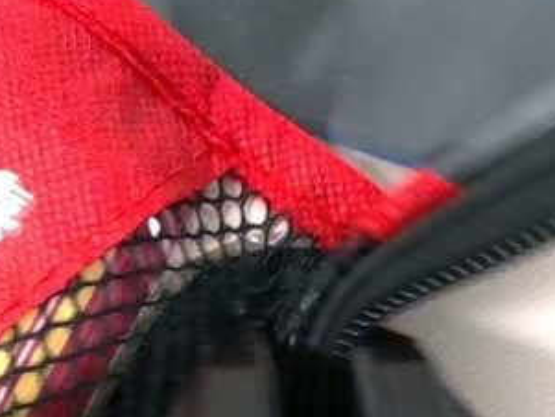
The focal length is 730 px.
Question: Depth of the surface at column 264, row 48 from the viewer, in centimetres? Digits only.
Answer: 11.5

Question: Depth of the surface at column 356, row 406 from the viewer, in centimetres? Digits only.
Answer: 7.8

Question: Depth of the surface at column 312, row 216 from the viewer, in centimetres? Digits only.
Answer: 9.6

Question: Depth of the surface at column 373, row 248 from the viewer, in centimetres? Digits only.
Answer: 9.0

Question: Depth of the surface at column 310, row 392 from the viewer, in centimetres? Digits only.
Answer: 8.9

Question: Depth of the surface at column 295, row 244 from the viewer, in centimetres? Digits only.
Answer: 9.6

